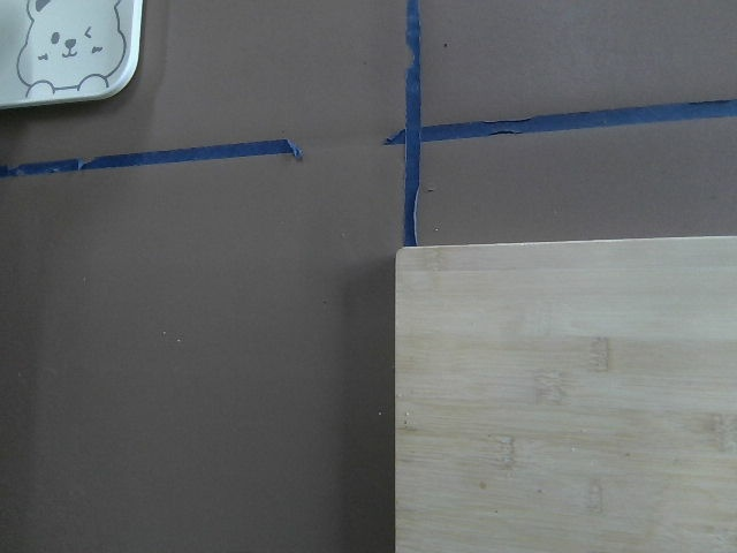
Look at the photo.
(1) I need to know: is pixel (373, 267) over 0.18 metres from the camera? Answer yes or no.
Solution: yes
(2) In this picture, how far from the camera is pixel (560, 183)? Roughly is fine. Reply in plain English.
Solution: The camera depth at pixel (560, 183) is 0.32 metres.
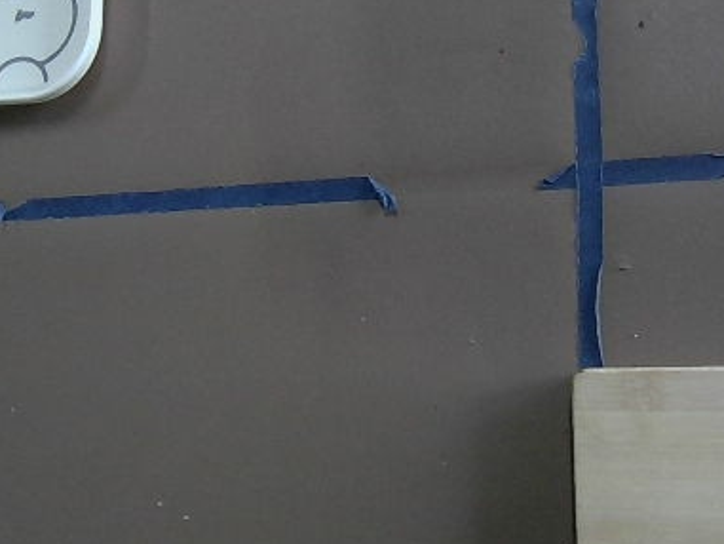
(3) I need to know: is pixel (534, 373) over 0.2 metres from the camera? Answer yes or no.
Solution: yes
(4) In this picture, how far from the camera is pixel (337, 255)? Roughly is fine. Reply in plain English.
Solution: The camera depth at pixel (337, 255) is 0.36 metres.
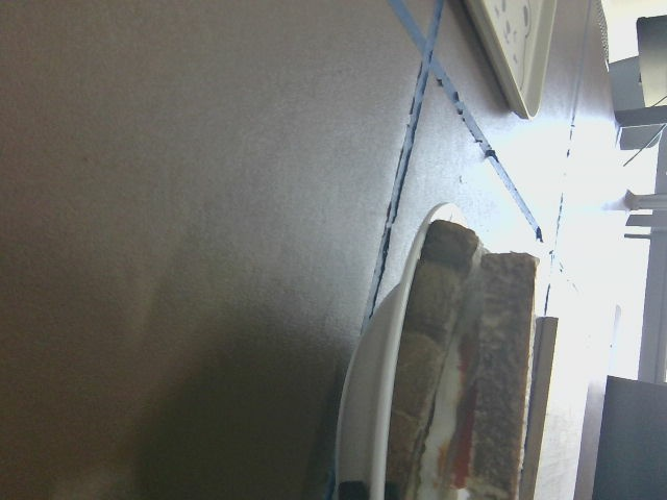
(5) I need to know: is pixel (88, 98) over 0.28 metres from the camera? Answer yes or no.
Solution: no
(6) In this picture, how far from the camera is pixel (216, 392)? Roughly is fine. Reply in plain English.
Solution: The camera depth at pixel (216, 392) is 0.16 metres.
